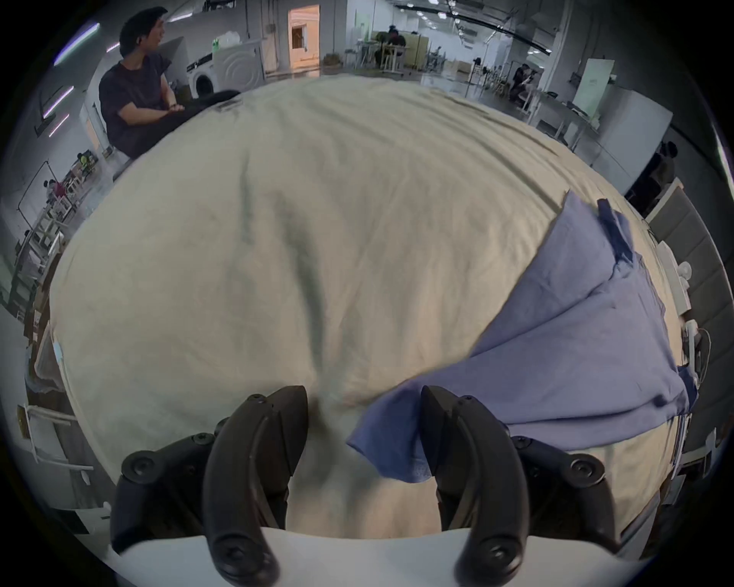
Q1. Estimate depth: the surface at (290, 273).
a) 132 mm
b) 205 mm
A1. a

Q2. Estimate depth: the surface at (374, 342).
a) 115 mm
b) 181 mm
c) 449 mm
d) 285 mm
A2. a

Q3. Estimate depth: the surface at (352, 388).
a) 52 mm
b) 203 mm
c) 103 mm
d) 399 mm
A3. c

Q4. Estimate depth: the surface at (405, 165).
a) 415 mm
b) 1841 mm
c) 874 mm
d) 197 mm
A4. d

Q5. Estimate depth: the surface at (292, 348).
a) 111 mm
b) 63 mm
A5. a

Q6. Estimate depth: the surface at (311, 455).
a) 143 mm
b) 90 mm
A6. b

